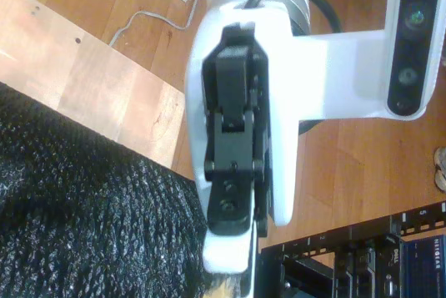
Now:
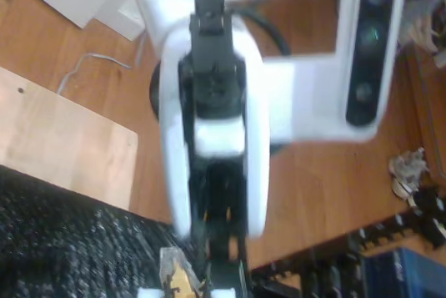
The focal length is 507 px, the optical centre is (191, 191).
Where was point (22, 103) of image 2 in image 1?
[78, 53]
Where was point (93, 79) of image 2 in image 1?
[144, 37]
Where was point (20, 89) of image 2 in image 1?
[77, 39]
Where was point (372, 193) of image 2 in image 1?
[412, 182]
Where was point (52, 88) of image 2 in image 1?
[105, 41]
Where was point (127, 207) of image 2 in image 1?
[170, 166]
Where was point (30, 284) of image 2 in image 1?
[75, 228]
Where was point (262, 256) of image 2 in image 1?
[295, 232]
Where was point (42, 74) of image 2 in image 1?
[95, 28]
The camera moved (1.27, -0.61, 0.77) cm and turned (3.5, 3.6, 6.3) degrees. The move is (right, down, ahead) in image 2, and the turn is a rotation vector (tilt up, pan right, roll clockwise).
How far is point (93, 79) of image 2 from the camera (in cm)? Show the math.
Match in image 1: (144, 37)
Lens distortion: small
Without the rotation = (144, 37) rotated by (-3.5, -3.6, -6.3) degrees = (98, 77)
Shift in x = 98 - 93 = 5 px, too small to triangulate
Depth: about 170.3 cm
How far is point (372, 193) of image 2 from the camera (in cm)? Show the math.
Match in image 1: (412, 182)
Lens distortion: small
Without the rotation = (412, 182) rotated by (-3.5, -3.6, -6.3) degrees = (374, 191)
Shift in x = 374 - 372 = 2 px, too small to triangulate
Depth: about 235.7 cm
